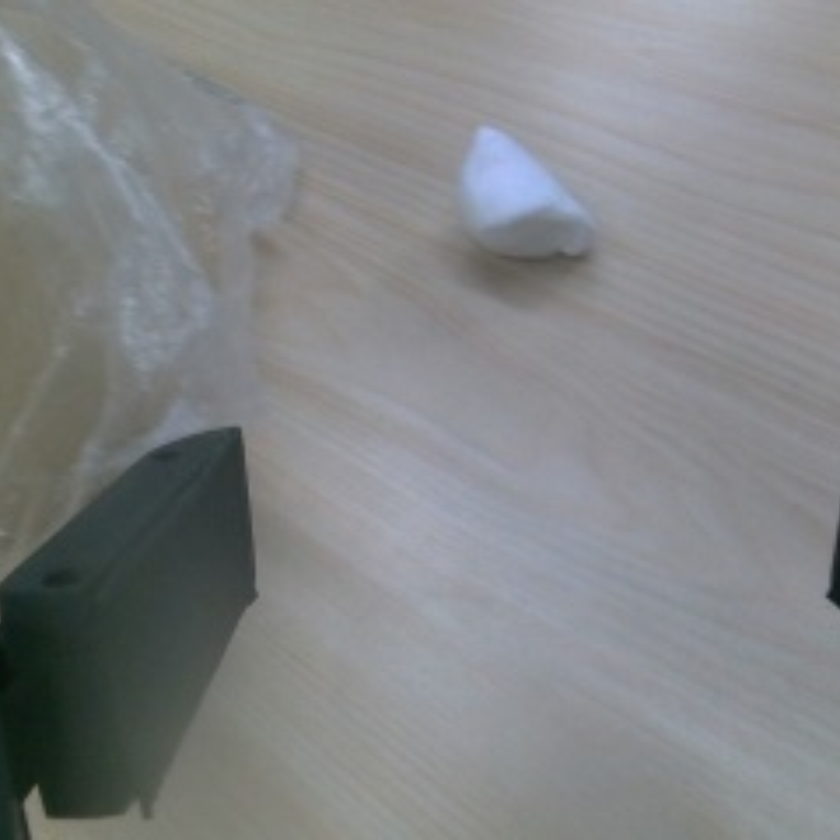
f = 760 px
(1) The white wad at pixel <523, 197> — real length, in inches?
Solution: 1.7 inches
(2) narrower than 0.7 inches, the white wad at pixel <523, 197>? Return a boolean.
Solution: false
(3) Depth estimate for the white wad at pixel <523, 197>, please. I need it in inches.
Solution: 8.8 inches
